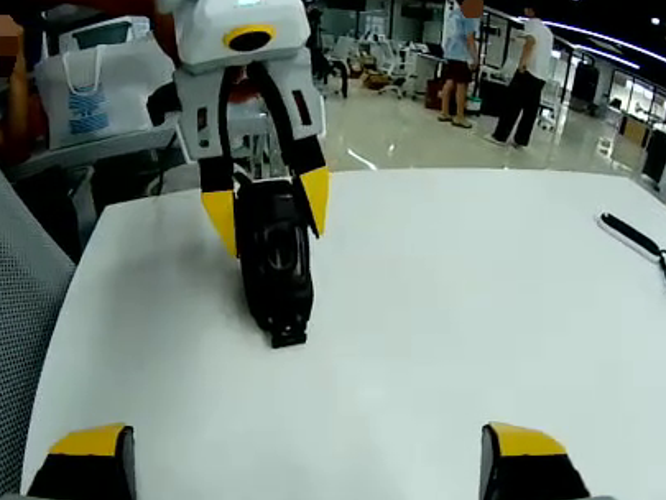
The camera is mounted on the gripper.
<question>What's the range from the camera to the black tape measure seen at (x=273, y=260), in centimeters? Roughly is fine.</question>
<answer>22</answer>
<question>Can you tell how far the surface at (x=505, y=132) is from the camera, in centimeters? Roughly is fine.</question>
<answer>335</answer>
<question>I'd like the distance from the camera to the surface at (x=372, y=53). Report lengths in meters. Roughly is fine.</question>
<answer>4.77</answer>
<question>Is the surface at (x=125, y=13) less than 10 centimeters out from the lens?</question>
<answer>Nope</answer>
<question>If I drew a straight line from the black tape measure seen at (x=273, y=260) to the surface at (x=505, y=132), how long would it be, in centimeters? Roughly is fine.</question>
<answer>391</answer>
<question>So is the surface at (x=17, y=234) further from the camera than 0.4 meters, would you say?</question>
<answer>Nope</answer>
